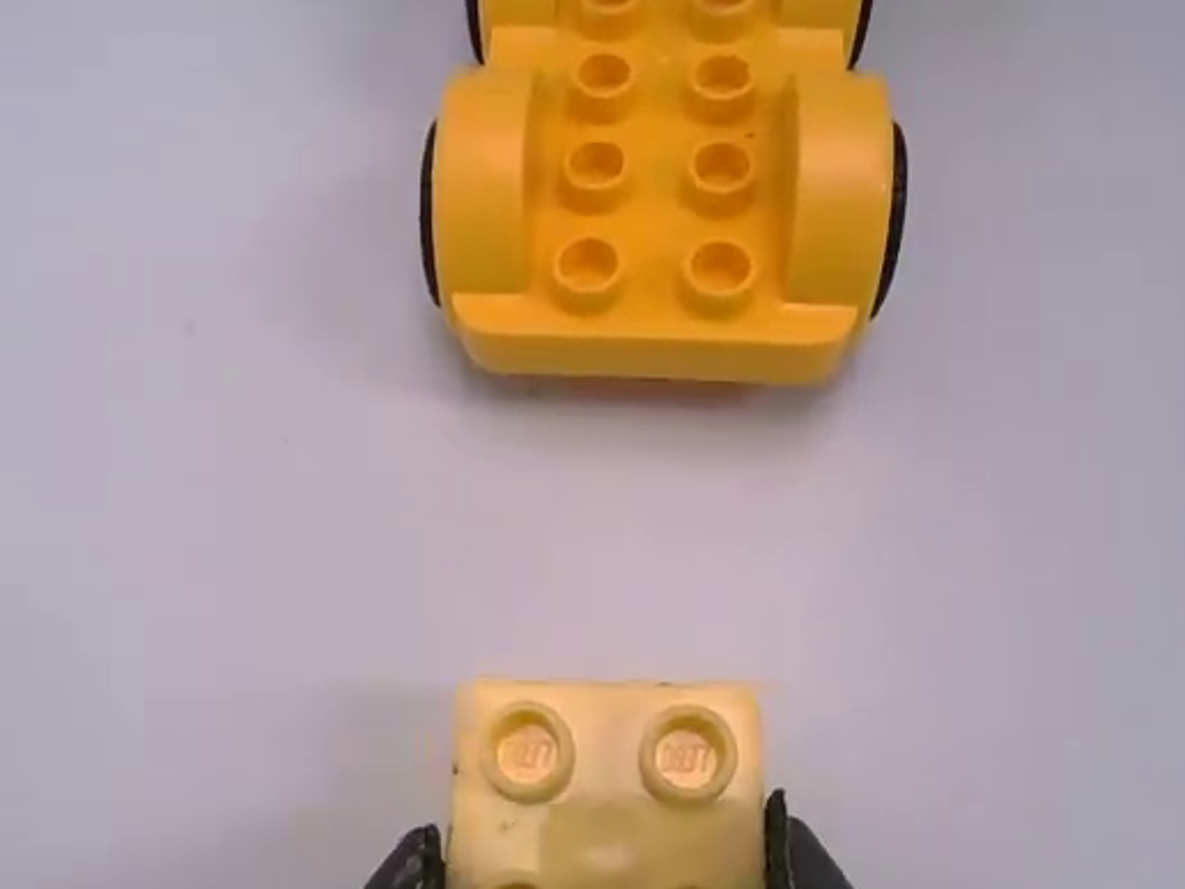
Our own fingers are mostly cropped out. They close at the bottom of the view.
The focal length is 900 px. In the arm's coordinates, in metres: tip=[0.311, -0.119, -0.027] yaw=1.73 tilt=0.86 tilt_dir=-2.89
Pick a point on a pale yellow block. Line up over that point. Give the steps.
Pale yellow block: pixel (607, 800)
Going straight down, the gripper lands at: (573, 880)
Gap right in the image ≈ 0.004 m
Gap up in the image ≈ 0.007 m
Image right, in the arm's axes = (cos(yaw), sin(yaw)) = (cos(1.73), sin(1.73)) = (-0.159, 0.987)
Image up, in the arm's axes = (-sin(yaw), cos(yaw)) = (-0.987, -0.159)
Move = gap right × image right + gap up × image up = 0.004 × (-0.159, 0.987) + 0.007 × (-0.987, -0.159) = (-0.008, 0.003) m
New position = tip + move = (0.311, -0.119) + (-0.008, 0.003) = (0.303, -0.116) m
Length of the move = √((-0.008)² + 0.003²) = 0.009 m
Lined up before the move (within 0.02 m)? 0.009 < 0.02, so yes
